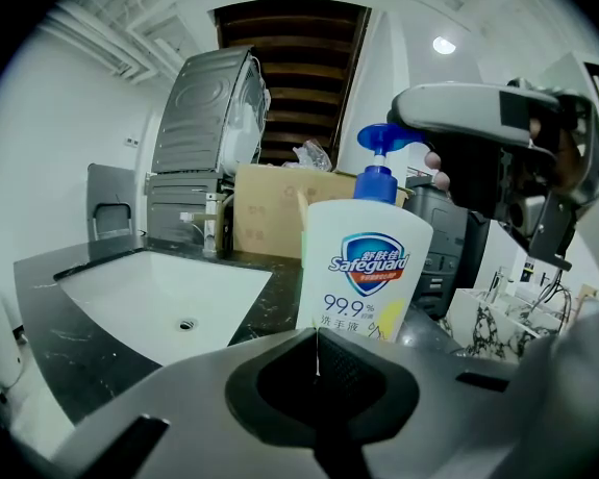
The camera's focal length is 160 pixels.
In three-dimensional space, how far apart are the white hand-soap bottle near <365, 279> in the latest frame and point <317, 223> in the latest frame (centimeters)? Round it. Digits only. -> 5
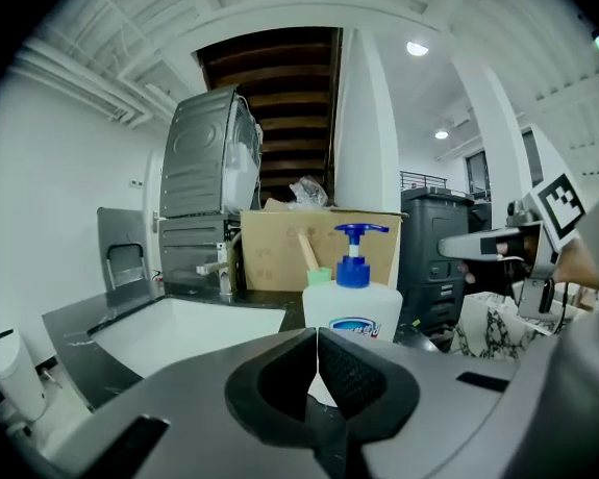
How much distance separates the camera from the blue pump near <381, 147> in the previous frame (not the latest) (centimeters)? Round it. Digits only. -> 10
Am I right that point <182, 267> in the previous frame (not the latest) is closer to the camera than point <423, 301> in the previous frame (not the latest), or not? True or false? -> true
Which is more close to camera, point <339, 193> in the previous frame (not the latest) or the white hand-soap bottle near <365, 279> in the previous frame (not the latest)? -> white hand-soap bottle near <365, 279> in the previous frame (not the latest)
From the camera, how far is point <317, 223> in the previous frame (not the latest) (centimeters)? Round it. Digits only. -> 11
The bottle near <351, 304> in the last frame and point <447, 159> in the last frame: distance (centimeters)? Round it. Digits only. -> 692
